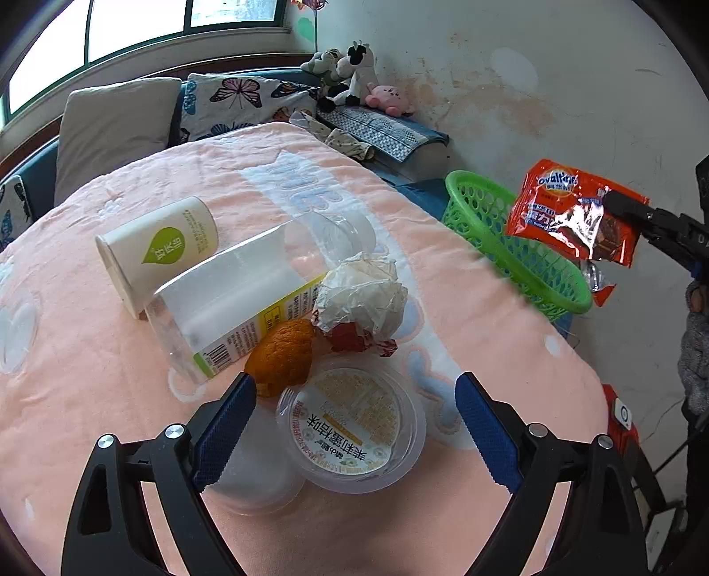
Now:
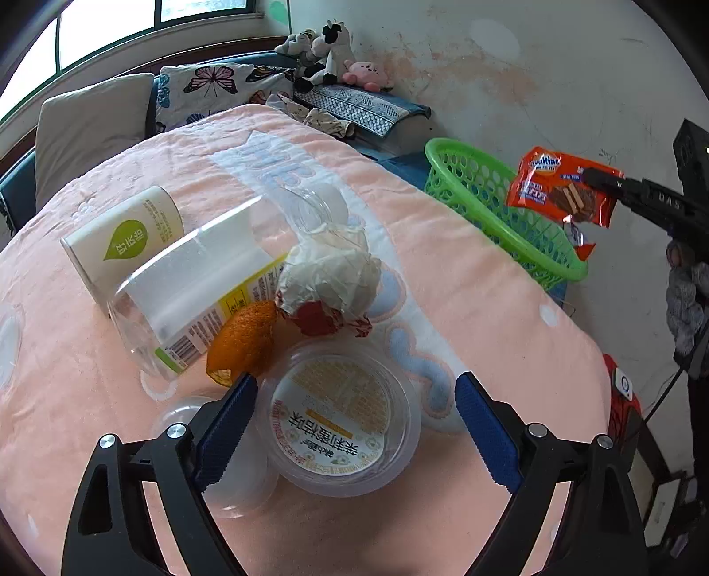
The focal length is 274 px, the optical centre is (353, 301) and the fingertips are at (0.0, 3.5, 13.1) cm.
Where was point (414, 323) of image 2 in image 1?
[430, 347]
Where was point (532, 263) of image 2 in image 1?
[539, 295]
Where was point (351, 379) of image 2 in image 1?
[367, 392]
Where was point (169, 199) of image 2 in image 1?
[207, 211]
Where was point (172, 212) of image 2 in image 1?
[209, 225]
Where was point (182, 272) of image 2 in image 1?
[218, 283]
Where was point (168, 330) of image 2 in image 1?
[200, 336]
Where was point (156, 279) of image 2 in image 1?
[192, 287]
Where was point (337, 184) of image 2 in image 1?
[363, 211]
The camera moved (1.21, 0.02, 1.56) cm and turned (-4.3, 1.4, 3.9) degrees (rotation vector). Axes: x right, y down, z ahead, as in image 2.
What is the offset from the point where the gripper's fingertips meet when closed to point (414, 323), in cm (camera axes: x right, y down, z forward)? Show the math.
Same point in image 1: (430, 347)
Lens distortion: too large to triangulate
Depth by eye ~ 17.4 cm
Right of the camera = (x - centre x) * depth / focal length = (414 - 353) * 17.4 / 274 = 3.9 cm
Down from the camera = (y - centre y) * depth / focal length = (323 - 301) * 17.4 / 274 = 1.4 cm
From the fingertips = (right, down, depth) - fingertips = (3.9, 1.4, 17.4) - (0.0, 3.5, 13.1) = (3.9, -2.1, 4.3) cm
Would the fingertips close on that exact spot? no
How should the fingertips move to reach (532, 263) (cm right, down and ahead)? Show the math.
Same point in image 1: (539, 295)
Lens distortion: too large to triangulate
Depth by eye ~ 21.5 cm
Right of the camera ~ 16.8 cm
Down from the camera ~ -3.5 cm
From the fingertips = (right, down, depth) - fingertips = (16.8, -3.5, 21.5) - (0.0, 3.5, 13.1) = (16.8, -7.0, 8.4) cm
Would the fingertips close on that exact spot? no
